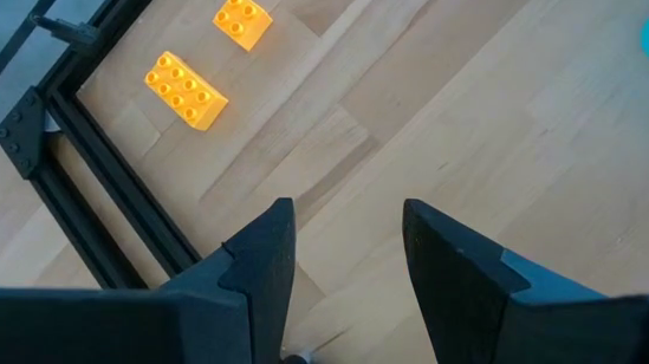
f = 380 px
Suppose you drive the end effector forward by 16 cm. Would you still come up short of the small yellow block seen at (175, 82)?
Yep

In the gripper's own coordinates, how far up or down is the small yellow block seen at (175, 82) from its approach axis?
Go 0.6 cm up.

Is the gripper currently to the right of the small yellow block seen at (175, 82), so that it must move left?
Yep

